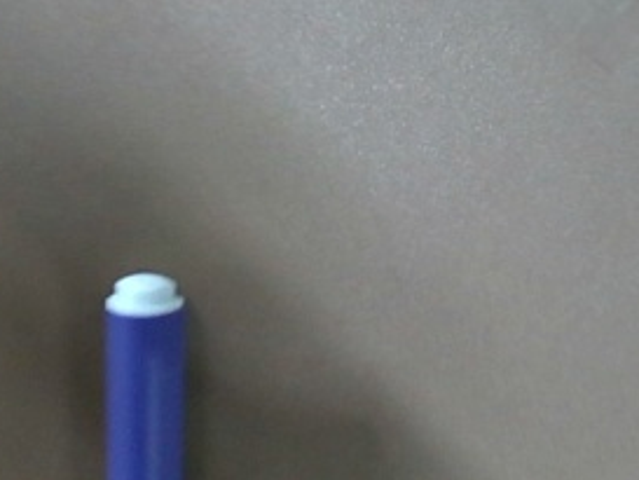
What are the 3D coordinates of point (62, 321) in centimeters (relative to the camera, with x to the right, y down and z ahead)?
(-5.0, 1.6, 17.3)

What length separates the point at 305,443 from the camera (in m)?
0.184

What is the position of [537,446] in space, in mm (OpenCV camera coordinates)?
(43, 41, 189)

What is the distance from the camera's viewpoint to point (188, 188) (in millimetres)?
171

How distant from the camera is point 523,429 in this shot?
18.8cm

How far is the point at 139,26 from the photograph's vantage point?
0.164 meters

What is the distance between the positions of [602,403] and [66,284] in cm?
10.9

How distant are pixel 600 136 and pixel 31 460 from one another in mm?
128

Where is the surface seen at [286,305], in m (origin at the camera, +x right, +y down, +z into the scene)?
(-0.007, 0.013, 0.178)

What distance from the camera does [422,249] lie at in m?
0.179

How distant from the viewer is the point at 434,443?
187mm

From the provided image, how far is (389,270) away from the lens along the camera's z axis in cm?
17.9

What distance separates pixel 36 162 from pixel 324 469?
83 mm

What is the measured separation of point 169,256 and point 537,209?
0.234 ft

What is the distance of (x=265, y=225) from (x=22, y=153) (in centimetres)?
4.8

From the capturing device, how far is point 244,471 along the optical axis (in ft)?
0.603

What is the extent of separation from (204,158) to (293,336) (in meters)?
0.039

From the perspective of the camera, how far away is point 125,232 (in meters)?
0.171
